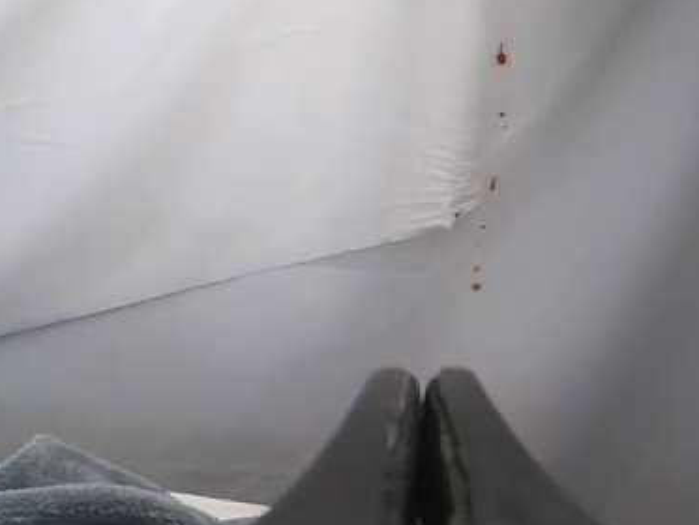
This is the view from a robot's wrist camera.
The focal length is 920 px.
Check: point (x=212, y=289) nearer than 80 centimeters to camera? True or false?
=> False.
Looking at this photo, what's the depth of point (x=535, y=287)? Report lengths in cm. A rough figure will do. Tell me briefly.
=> The scene depth at point (x=535, y=287) is 101 centimeters.
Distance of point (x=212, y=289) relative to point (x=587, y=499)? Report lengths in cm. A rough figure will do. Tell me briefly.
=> The Euclidean distance from point (x=587, y=499) to point (x=212, y=289) measures 49 centimeters.
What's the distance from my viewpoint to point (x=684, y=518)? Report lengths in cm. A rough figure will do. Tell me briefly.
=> The range from the camera to point (x=684, y=518) is 106 centimeters.
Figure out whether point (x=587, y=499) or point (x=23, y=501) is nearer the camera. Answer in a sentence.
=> Comparing point (x=23, y=501) and point (x=587, y=499), the smaller distance from the camera belongs to point (x=23, y=501).
